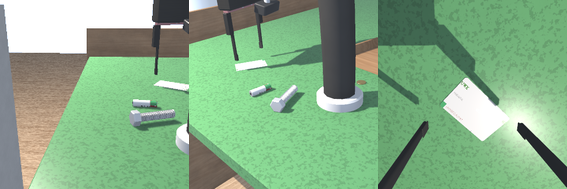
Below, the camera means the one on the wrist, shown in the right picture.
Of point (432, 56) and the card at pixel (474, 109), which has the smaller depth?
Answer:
Point (432, 56)
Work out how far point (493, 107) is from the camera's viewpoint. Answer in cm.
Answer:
About 15.7 cm
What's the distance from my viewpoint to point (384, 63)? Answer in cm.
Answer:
About 13.0 cm
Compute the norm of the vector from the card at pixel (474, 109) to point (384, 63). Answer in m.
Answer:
About 0.134 m
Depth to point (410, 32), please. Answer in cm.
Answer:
About 12.3 cm
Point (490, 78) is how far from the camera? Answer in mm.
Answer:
About 146 mm
